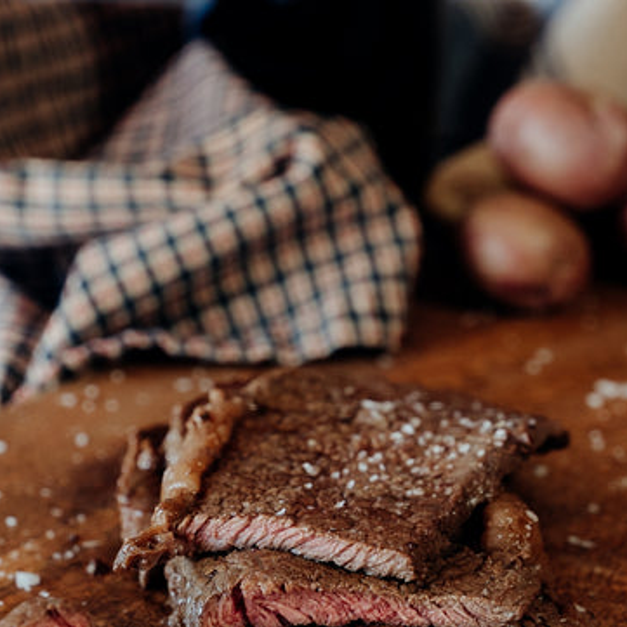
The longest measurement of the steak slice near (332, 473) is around 3.5 inches.
